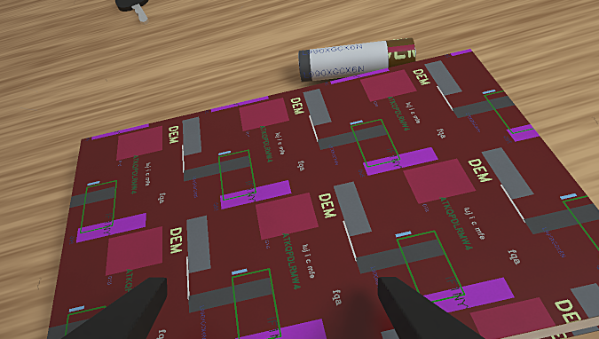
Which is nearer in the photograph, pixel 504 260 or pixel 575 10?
pixel 504 260

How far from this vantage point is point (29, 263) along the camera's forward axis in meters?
0.218

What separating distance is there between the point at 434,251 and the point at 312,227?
4.8 centimetres

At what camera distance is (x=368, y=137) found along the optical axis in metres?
0.222

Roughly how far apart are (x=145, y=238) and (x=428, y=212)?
4.68 inches

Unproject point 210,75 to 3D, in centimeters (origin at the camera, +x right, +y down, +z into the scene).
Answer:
(-5.7, -6.0, 29.6)

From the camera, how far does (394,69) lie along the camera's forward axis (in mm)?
252

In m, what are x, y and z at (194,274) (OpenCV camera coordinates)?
(-0.042, 0.042, 0.185)

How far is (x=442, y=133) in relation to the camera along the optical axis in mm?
218

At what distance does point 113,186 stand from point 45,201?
5.1cm

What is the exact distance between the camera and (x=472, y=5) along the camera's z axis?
1.014ft

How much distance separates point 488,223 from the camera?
0.185m

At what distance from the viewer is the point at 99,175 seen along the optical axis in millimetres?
227

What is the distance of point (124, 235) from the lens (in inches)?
7.93

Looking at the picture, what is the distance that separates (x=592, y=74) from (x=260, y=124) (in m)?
0.177
